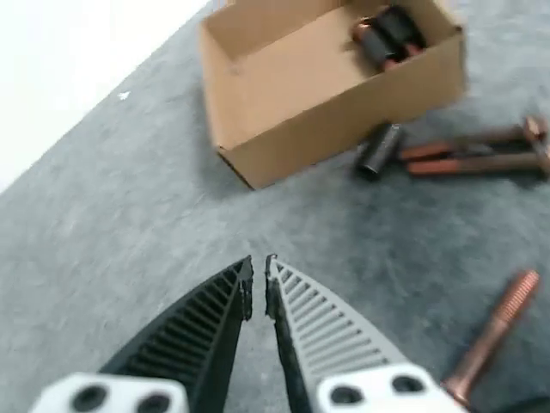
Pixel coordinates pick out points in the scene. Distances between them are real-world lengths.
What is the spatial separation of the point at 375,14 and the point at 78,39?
29.8 centimetres

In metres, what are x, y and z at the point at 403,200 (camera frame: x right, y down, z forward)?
(0.073, -0.002, 0.221)

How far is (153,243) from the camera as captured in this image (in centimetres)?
29.4

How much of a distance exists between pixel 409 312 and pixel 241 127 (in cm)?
17.7

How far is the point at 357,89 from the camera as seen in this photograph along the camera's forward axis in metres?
0.216

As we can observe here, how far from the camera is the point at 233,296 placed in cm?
10.8

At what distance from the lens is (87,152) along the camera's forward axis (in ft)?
1.312

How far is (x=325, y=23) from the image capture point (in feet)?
1.071

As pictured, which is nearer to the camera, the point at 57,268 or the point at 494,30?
the point at 494,30

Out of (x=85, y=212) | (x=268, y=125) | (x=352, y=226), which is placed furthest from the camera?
(x=85, y=212)

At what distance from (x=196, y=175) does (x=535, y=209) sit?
0.226 m

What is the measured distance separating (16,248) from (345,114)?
13.18 inches

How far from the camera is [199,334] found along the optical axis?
9.4cm

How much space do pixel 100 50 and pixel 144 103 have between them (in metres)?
0.085

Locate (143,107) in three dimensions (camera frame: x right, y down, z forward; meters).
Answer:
(-0.133, -0.098, 0.395)

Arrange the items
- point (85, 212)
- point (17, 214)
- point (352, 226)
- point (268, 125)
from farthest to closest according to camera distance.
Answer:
point (17, 214)
point (85, 212)
point (268, 125)
point (352, 226)

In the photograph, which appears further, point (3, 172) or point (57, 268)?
point (3, 172)

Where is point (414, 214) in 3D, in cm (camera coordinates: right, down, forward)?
(7.7, 0.5, 21.5)

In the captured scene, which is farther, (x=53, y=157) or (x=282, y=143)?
(x=53, y=157)

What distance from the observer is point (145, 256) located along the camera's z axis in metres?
0.291

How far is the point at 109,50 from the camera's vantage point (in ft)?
1.387

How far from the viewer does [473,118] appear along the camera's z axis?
8.96 inches

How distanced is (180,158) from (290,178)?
113 mm
